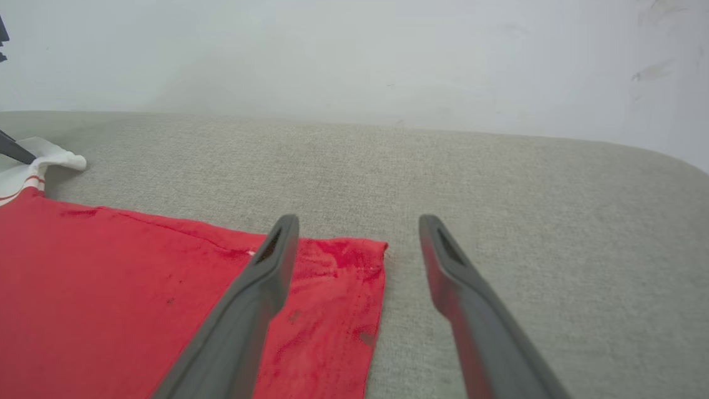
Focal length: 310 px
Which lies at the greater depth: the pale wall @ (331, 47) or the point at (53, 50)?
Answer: The point at (53, 50).
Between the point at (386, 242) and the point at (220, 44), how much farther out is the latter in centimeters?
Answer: Around 31.9 centimetres.
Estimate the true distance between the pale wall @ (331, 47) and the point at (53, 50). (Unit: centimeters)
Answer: Around 58.9 centimetres.
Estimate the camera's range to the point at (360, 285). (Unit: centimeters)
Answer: Around 17.0 centimetres.
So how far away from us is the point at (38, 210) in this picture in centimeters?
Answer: Around 23.1 centimetres.
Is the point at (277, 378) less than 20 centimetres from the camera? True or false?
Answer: True.
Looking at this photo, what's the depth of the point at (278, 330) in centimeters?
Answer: Around 15.3 centimetres.
